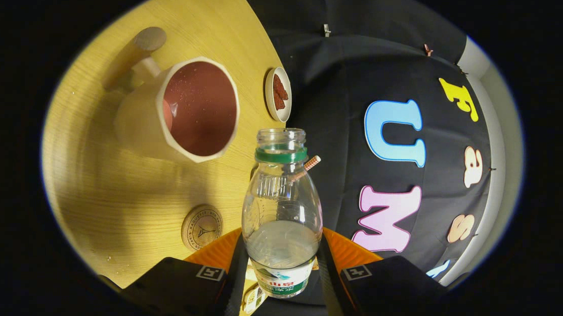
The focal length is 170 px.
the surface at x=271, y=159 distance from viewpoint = 9.6 centimeters.
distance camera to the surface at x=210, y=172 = 28.5 centimeters.
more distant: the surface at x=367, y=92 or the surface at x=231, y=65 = The surface at x=367, y=92.
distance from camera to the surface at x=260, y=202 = 10.0 centimeters.
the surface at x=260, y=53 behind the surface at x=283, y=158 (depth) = 36.8 centimeters.
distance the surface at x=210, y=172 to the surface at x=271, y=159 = 22.8 centimeters.
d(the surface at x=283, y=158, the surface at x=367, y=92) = 74.4 centimeters.
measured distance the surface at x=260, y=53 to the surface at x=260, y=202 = 58.3 centimeters.
